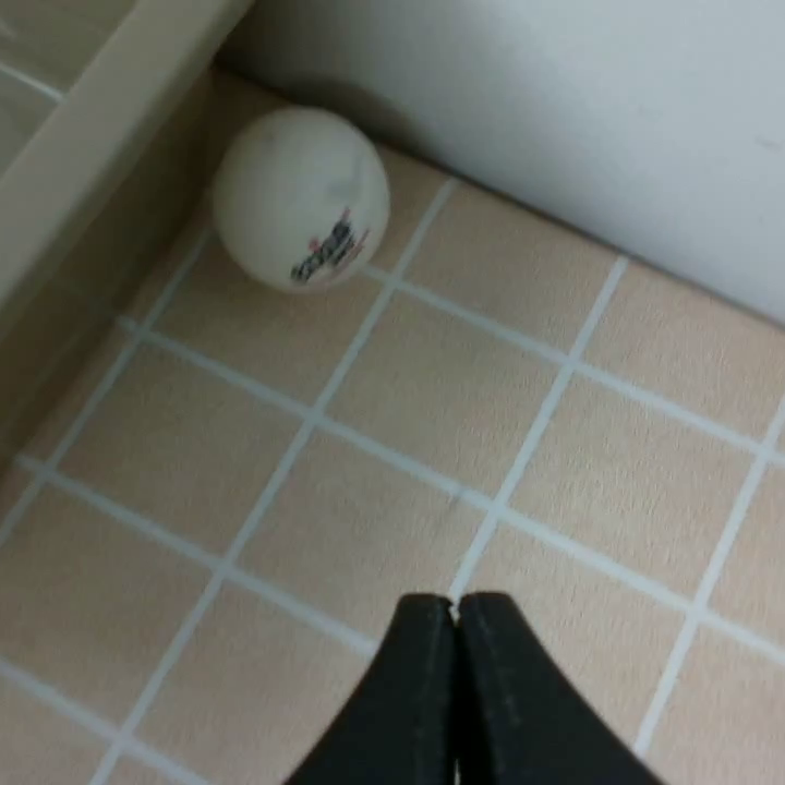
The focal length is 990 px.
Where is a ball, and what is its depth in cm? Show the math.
Pixel: (301, 197)
Edges: (261, 281), (342, 118)
Span in pixels = √((342 − 261)² + (281 − 118)²) = 182 px
Actual span ≈ 4.0 cm
Depth = focal length × actual span ÷ span in pixels = 990 × 4.0 ÷ 182 = 21.8 cm
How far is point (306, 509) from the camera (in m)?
0.217
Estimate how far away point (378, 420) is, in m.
0.223
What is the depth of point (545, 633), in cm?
20.7
